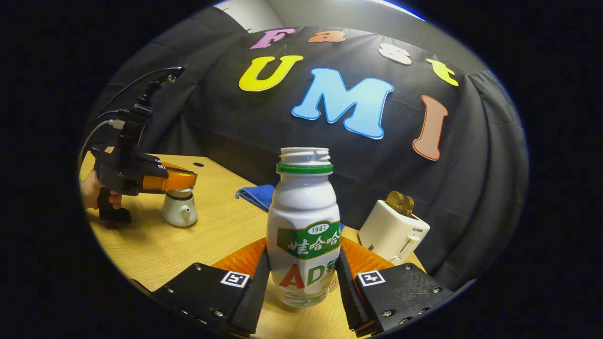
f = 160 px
pixel (249,124) to the toaster seen at (393,230) depth separation: 35 cm
the teapot seen at (179,207) depth estimate: 20 cm
est. distance the teapot seen at (179,207) to pixel (356,146): 54 cm
pixel (356,146) depth from viewpoint: 49 cm
range to pixel (415,251): 41 cm
pixel (407,119) vs pixel (280,79) farther: pixel (280,79)
pixel (387,71) depth value: 42 cm
pixel (303,161) z-depth: 9 cm
